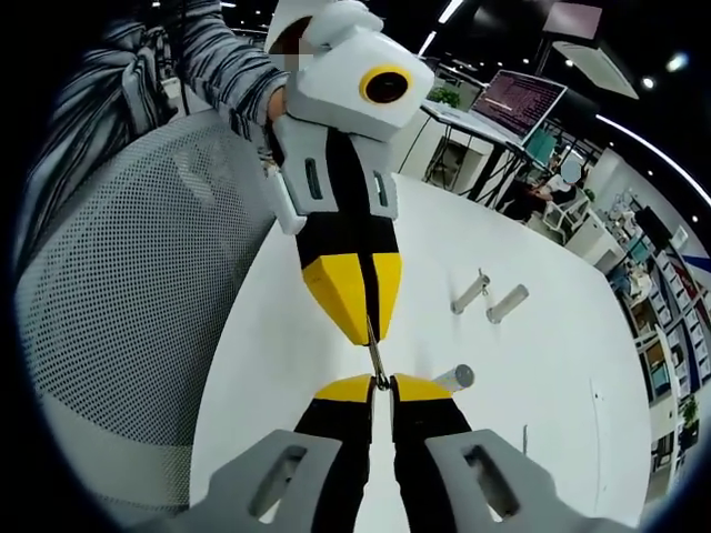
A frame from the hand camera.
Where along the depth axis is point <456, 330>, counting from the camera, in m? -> approx. 0.255 m
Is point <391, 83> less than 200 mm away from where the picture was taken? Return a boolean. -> true
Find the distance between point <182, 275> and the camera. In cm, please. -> approx. 16.4 cm
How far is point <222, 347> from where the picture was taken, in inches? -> approx. 6.8 in
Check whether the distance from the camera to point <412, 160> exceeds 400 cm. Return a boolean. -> false
